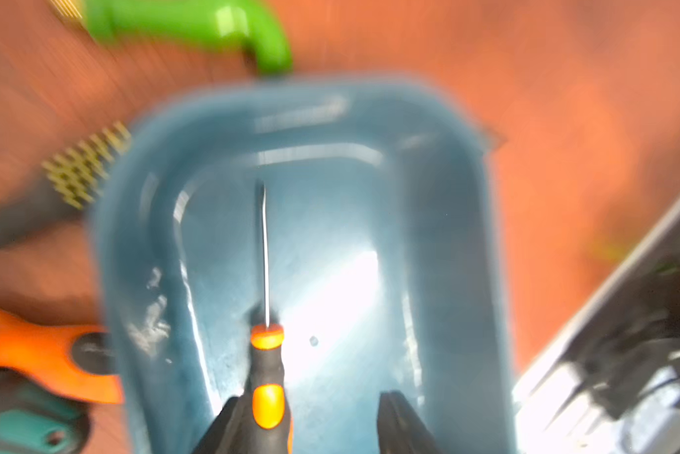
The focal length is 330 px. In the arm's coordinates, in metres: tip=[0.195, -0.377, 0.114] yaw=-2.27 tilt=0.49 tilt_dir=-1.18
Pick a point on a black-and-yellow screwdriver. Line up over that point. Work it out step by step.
Black-and-yellow screwdriver: at (270, 436)
Spot straight below the gripper: (276, 299)
Offset right in the image ≈ -0.006 m
Offset up in the image ≈ -0.063 m
Image right, in the arm's axes = (cos(yaw), sin(yaw)) = (cos(-2.27), sin(-2.27)) = (-0.644, -0.765)
Image up, in the arm's axes = (-sin(yaw), cos(yaw)) = (0.765, -0.644)
Move = offset right × image right + offset up × image up = -0.006 × (-0.644, -0.765) + (-0.063) × (0.765, -0.644) = (-0.044, 0.045) m
Target = tip + move = (0.195, -0.377) + (-0.044, 0.045) = (0.151, -0.332) m
Distance to move = √((-0.044)² + 0.045²) = 0.063 m
Already lined up (within 0.02 m)? 0.063 ≥ 0.02, so no
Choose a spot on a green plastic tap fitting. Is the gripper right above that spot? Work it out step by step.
Green plastic tap fitting: at (211, 13)
Spot straight below the gripper: (276, 299)
Offset right in the image ≈ -0.033 m
Offset up in the image ≈ 0.141 m
Image right, in the arm's axes = (cos(yaw), sin(yaw)) = (cos(-2.27), sin(-2.27)) = (-0.644, -0.765)
Image up, in the arm's axes = (-sin(yaw), cos(yaw)) = (0.765, -0.644)
Move = offset right × image right + offset up × image up = -0.033 × (-0.644, -0.765) + 0.141 × (0.765, -0.644) = (0.129, -0.066) m
Target = tip + move = (0.195, -0.377) + (0.129, -0.066) = (0.324, -0.443) m
Distance to move = √(0.129² + (-0.066)²) = 0.145 m
Lined up (within 0.02 m)? 0.145 ≥ 0.02, so no
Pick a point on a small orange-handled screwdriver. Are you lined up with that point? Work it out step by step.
Small orange-handled screwdriver: at (63, 356)
Spot straight below the gripper: (276, 299)
Offset right in the image ≈ -0.103 m
Offset up in the image ≈ -0.015 m
Image right, in the arm's axes = (cos(yaw), sin(yaw)) = (cos(-2.27), sin(-2.27)) = (-0.644, -0.765)
Image up, in the arm's axes = (-sin(yaw), cos(yaw)) = (0.765, -0.644)
Move = offset right × image right + offset up × image up = -0.103 × (-0.644, -0.765) + (-0.015) × (0.765, -0.644) = (0.055, 0.088) m
Target = tip + move = (0.195, -0.377) + (0.055, 0.088) = (0.250, -0.289) m
Distance to move = √(0.055² + 0.088²) = 0.104 m
Lined up (within 0.02 m)? 0.104 ≥ 0.02, so no
